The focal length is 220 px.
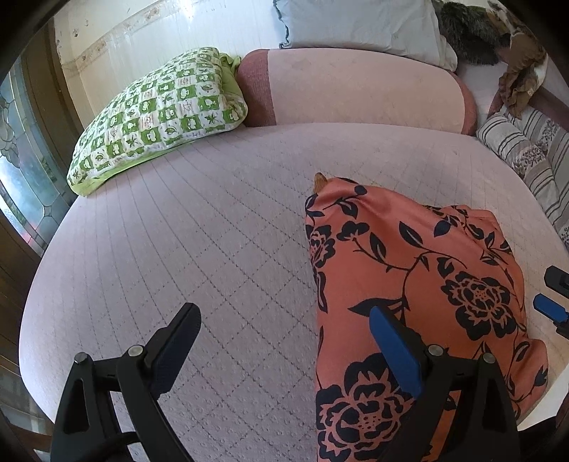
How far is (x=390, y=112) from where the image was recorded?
48.2cm

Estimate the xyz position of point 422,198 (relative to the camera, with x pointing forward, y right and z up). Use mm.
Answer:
(286, 216, 70)

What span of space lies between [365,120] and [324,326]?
22.47 inches

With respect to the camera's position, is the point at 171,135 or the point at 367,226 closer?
the point at 367,226

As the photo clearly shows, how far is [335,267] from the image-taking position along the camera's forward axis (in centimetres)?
16.3

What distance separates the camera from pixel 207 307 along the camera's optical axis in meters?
0.208

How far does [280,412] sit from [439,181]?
420 mm

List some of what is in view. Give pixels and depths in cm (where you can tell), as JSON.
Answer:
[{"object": "orange garment", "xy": [420, 284], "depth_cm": 13.5}, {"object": "green-and-white checked pillow", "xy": [160, 113], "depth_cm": 36.3}, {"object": "grey-blue pillow", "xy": [359, 28]}, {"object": "pink bolster", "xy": [355, 92], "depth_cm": 46.2}, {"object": "pale quilted bed", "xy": [199, 248], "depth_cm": 25.8}]

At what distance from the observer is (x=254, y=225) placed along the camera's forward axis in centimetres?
27.5

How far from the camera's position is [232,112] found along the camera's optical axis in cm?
41.3

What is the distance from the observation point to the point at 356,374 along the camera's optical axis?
110 millimetres

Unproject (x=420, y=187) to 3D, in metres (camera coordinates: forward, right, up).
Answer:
(0.303, 0.227, 0.094)

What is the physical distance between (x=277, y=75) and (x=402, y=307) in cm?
59.3

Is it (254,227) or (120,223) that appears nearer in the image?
(254,227)

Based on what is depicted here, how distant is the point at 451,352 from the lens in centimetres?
9.8

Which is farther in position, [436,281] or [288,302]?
[288,302]

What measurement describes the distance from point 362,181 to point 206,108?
35.7cm

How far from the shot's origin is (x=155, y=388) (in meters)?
0.060
